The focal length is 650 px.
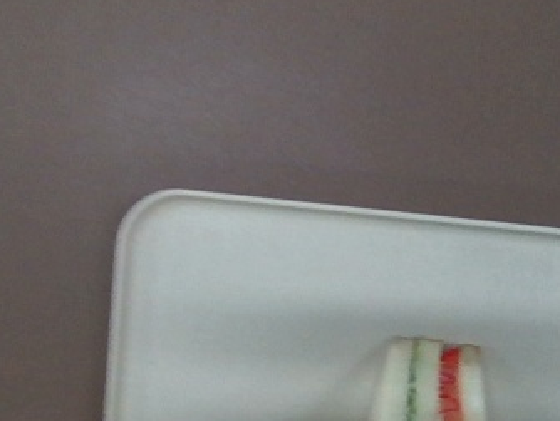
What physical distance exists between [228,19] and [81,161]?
4.29 inches

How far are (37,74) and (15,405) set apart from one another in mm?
187

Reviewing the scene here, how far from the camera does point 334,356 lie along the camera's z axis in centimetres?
34.9

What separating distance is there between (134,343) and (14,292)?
0.07 m

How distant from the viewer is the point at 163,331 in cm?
35.3

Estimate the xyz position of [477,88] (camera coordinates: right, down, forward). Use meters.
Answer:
(0.099, -0.061, 0.344)

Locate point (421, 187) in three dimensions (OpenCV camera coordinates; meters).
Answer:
(0.073, -0.011, 0.346)

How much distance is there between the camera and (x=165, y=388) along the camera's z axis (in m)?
0.35

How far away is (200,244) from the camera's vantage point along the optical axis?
351 millimetres

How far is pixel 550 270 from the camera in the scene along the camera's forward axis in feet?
1.12

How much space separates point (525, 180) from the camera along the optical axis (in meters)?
0.34

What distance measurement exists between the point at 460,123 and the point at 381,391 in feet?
0.47

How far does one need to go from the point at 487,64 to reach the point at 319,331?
161mm

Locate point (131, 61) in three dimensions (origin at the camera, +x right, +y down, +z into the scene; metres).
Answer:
(-0.079, -0.078, 0.352)

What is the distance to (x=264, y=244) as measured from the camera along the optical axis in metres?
0.35

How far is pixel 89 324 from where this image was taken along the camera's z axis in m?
0.36

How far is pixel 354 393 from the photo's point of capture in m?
0.35

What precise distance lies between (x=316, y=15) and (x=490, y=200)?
0.428 ft
